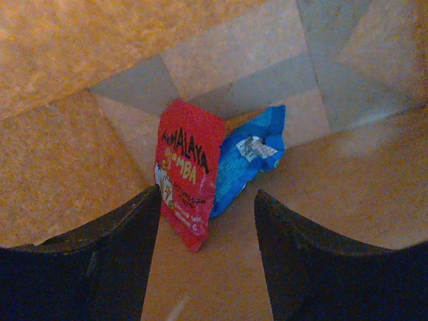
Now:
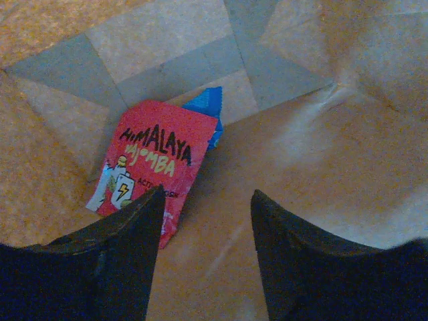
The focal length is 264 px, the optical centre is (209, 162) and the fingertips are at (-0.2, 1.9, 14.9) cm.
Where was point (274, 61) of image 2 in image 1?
[353, 80]
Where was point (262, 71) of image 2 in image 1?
[338, 90]
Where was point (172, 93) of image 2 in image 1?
[237, 112]
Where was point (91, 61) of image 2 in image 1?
[163, 80]
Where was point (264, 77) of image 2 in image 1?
[340, 96]
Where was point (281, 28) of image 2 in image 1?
[365, 43]
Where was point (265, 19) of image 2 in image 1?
[346, 35]
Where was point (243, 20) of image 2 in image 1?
[321, 37]
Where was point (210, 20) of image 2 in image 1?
[284, 38]
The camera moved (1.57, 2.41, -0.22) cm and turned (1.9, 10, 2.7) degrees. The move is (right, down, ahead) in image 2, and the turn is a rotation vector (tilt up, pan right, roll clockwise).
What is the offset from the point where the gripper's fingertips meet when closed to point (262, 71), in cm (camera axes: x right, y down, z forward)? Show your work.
Match in image 1: (338, 90)
Lens distortion: small
Corrected for the turn = (338, 90) rotated by (-1.9, -10, -2.7) degrees = (281, 99)
Disparity in y = 99 − 71 = 28 px
Pixels from centre = 99 − 162 = -63 px
Depth = (focal length × move down − pixels from centre × move ahead) / disparity = (264 × 2.41 − (-63) × (-0.22)) / 28 = (636.24 − 13.86) / 28 = 622.38 / 28 = 22.2 cm
Right of the camera = (x − centre x) × depth / focal length = (262 − 209) × 22.2 / 264 = 4.5 cm
Down from the camera = (y − centre y) × depth / focal length = (71 − 162) × 22.2 / 264 = -7.7 cm
Offset = (right, down, depth) − fingertips = (4.5, -7.7, 22.2) − (-0.2, 1.9, 14.9) = (4.7, -9.6, 7.3) cm
Between the fingers? no
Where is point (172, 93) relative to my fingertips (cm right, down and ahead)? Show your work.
Match in image 1: (237, 112)
Lens distortion: small
Corrected for the turn = (237, 112) rotated by (-1.9, -10, -2.7) degrees = (189, 121)
Disparity in y = 121 − 93 = 28 px
Pixels from centre = 121 − 162 = -41 px
Depth = (focal length × move down − pixels from centre × move ahead) / disparity = (264 × 2.41 − (-41) × (-0.22)) / 28 = (636.24 − 9.02) / 28 = 627.22 / 28 = 22.4 cm
Right of the camera = (x − centre x) × depth / focal length = (172 − 209) × 22.4 / 264 = -3.1 cm
Down from the camera = (y − centre y) × depth / focal length = (93 − 162) × 22.4 / 264 = -5.9 cm
Offset = (right, down, depth) − fingertips = (-3.1, -5.9, 22.4) − (-0.2, 1.9, 14.9) = (-2.9, -7.8, 7.5) cm
Between the fingers? no
